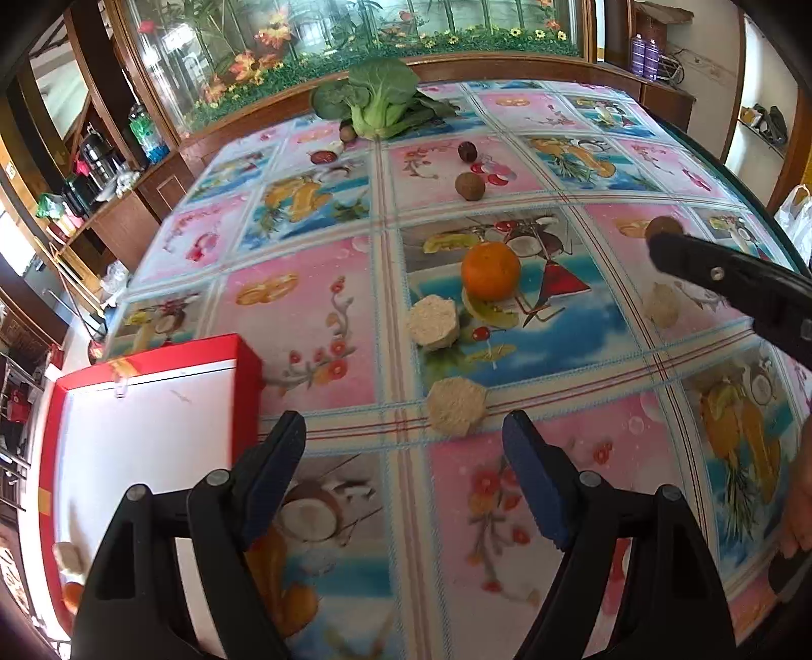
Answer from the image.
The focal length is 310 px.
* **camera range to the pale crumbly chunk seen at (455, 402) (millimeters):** 123
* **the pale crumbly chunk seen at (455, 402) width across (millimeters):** 24
